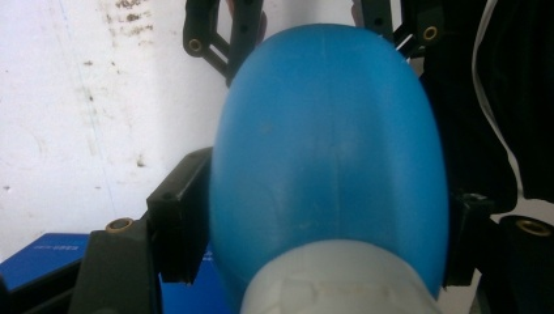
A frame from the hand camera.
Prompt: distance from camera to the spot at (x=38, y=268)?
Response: Roughly 26.4 cm from the viewpoint.

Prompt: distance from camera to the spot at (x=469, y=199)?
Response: Roughly 8.1 cm from the viewpoint.

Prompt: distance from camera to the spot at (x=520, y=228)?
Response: Roughly 7.4 cm from the viewpoint.

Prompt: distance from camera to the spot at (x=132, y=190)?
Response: Roughly 29.8 cm from the viewpoint.

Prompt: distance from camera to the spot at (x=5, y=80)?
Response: Roughly 26.5 cm from the viewpoint.

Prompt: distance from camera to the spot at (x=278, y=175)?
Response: Roughly 6.8 cm from the viewpoint.

